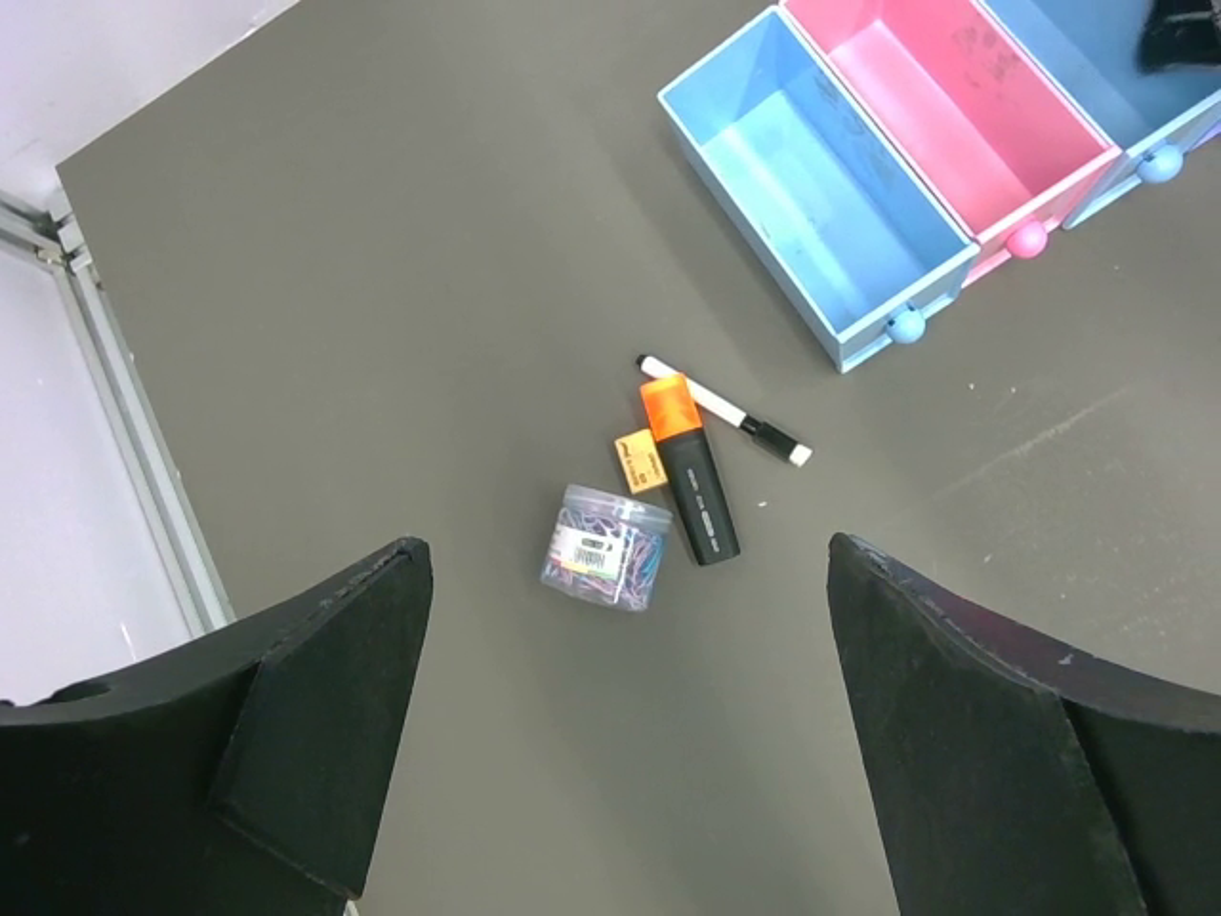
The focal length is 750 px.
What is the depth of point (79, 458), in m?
0.51
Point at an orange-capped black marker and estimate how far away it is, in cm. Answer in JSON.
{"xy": [676, 424], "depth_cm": 40.9}
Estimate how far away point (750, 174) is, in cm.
44.2
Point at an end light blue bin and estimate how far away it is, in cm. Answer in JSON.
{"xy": [846, 228], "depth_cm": 42.6}
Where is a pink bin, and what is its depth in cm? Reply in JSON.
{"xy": [1002, 147], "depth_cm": 40.7}
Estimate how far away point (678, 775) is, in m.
0.40
